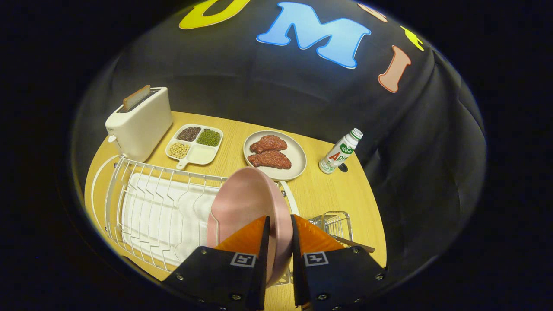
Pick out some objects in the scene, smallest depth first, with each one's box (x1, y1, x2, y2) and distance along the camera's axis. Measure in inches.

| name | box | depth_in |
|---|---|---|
| white divided tray | [165, 124, 223, 170] | 13.4 |
| metal wire basket | [308, 211, 353, 241] | 13.7 |
| white bottle | [319, 128, 363, 174] | 15.2 |
| brown fried meat | [248, 150, 291, 169] | 16.3 |
| brown fried meat | [250, 135, 287, 153] | 17.8 |
| round white plate | [243, 130, 307, 181] | 18.9 |

